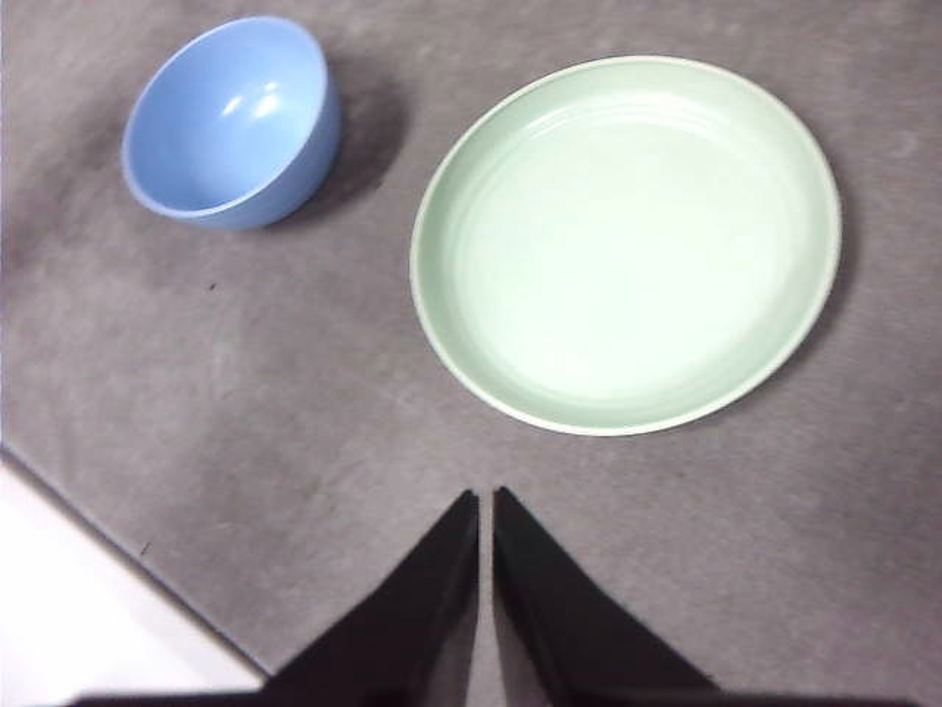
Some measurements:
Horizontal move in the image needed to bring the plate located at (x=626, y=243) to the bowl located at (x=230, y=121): left.
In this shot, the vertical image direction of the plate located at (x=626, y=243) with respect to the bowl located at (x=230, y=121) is down.
